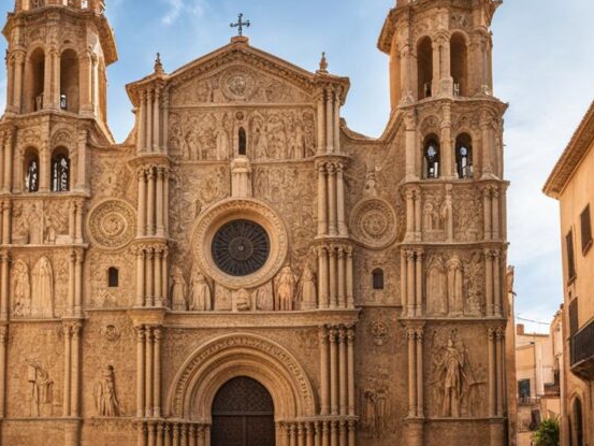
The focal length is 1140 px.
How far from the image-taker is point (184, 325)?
3633 centimetres

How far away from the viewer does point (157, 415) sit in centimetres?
3530

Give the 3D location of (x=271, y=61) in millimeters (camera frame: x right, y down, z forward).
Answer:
(-866, -5416, 38173)

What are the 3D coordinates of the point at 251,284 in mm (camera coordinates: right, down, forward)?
(-1462, 1977, 36805)

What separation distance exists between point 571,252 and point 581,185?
9.57 feet

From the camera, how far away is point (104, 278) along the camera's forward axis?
120 feet

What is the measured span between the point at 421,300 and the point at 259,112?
824 cm

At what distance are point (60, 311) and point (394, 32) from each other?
1502 cm

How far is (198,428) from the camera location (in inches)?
1420

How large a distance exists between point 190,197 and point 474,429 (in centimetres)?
1160

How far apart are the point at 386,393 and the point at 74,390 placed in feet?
32.2

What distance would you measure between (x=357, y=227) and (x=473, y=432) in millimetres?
7391

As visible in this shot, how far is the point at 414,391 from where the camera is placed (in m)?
35.8

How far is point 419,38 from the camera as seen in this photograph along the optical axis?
127 ft

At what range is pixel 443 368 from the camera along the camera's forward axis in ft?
119

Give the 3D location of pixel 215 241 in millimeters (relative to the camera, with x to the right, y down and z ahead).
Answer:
(-2704, 606, 37617)

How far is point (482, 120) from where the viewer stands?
3737 centimetres

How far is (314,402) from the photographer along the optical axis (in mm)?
35854
